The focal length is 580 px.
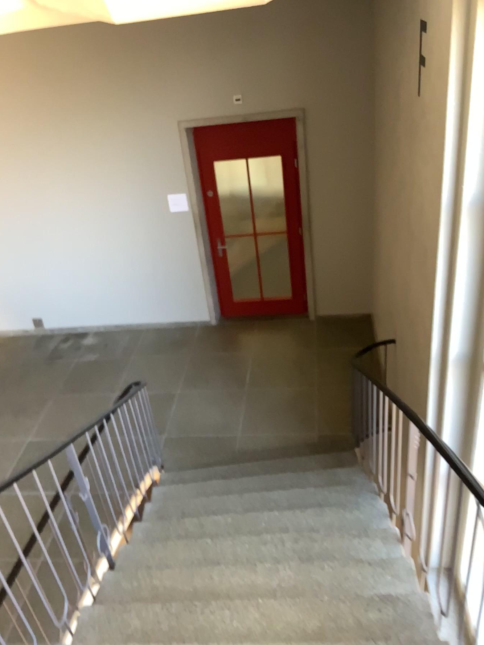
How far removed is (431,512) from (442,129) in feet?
8.03

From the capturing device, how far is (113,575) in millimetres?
3058

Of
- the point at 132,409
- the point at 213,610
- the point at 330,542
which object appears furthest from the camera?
the point at 132,409

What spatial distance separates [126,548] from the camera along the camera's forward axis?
3.37 metres

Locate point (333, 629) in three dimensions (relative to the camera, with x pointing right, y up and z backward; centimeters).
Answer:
(38, -128, -246)

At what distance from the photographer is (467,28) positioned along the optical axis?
2.40 meters

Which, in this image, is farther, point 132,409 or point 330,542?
point 132,409

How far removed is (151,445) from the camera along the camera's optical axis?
14.5 ft

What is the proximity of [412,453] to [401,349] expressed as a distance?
677mm

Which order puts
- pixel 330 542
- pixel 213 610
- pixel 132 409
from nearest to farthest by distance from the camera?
pixel 213 610 → pixel 330 542 → pixel 132 409

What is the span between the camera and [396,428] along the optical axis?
3754 mm

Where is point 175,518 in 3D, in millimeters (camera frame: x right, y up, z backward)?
(-424, -1254, -3761)

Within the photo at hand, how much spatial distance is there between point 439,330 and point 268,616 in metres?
1.71

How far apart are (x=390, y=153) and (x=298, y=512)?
9.32 feet

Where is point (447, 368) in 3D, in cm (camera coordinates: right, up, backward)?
(115, -26, -327)

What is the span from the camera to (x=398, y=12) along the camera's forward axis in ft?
12.8

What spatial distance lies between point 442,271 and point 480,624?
1844mm

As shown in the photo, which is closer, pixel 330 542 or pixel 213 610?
pixel 213 610

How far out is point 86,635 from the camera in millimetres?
2540

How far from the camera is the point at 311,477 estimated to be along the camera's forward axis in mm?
4231

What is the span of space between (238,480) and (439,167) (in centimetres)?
264

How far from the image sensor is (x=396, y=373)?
4.19 m
